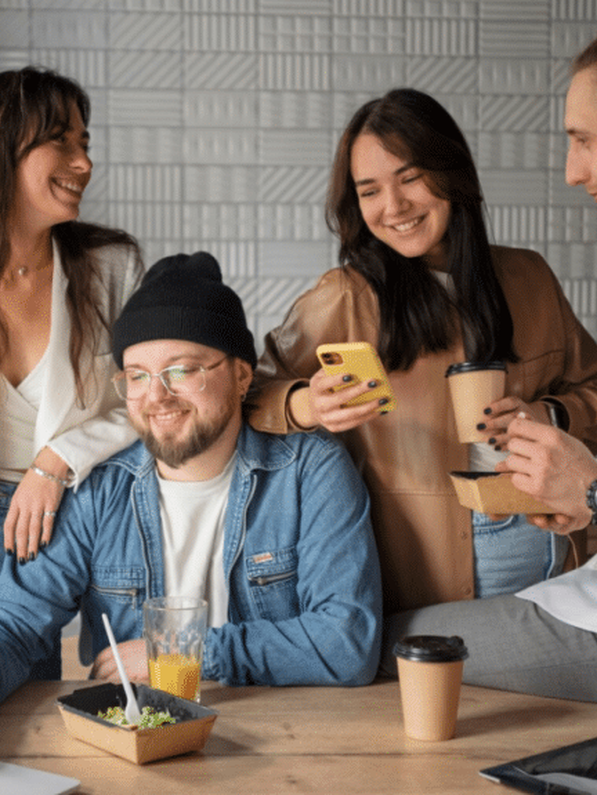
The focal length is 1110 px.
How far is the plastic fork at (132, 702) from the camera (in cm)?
142.6
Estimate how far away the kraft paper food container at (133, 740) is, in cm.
137.0
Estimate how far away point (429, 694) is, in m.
1.406
